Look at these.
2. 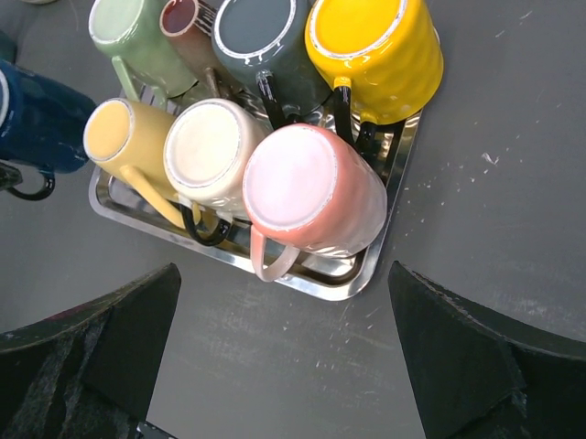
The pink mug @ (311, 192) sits 0.088 metres from the gripper's fingertips.
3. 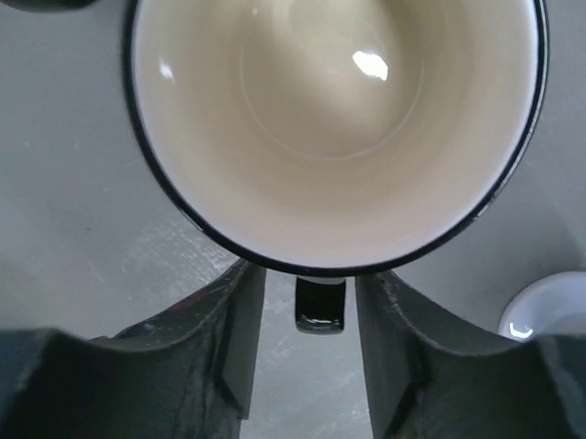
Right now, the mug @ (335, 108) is 0.059 metres from the gripper tips.
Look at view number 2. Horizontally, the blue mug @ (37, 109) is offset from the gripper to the left.
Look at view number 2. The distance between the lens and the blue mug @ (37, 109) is 0.303 metres.
